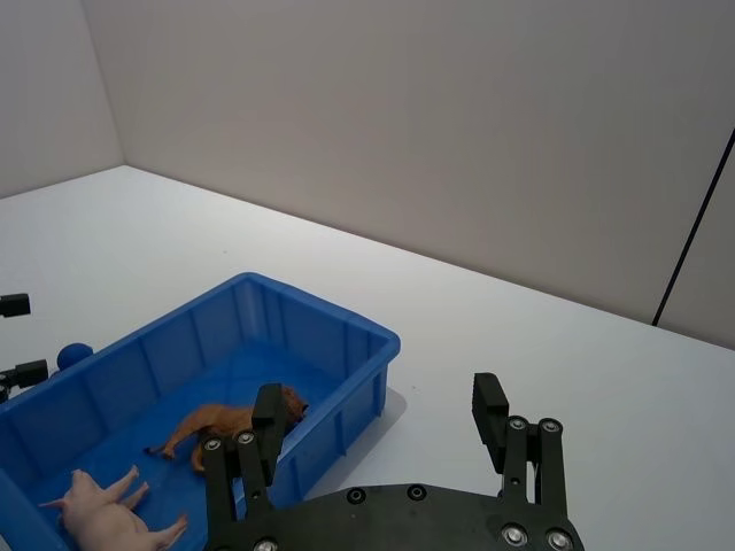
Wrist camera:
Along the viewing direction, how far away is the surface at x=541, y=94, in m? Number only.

0.445

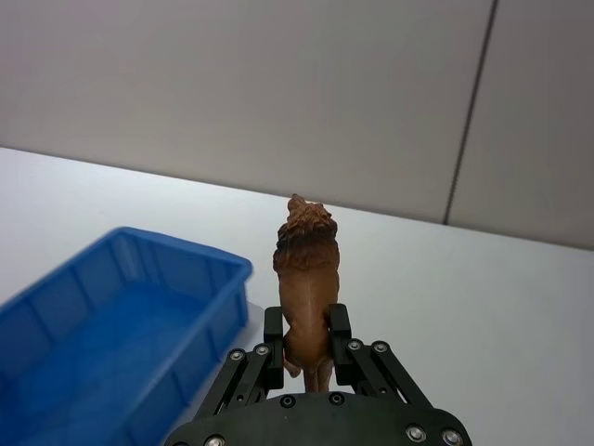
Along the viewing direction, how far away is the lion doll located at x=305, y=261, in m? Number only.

0.169

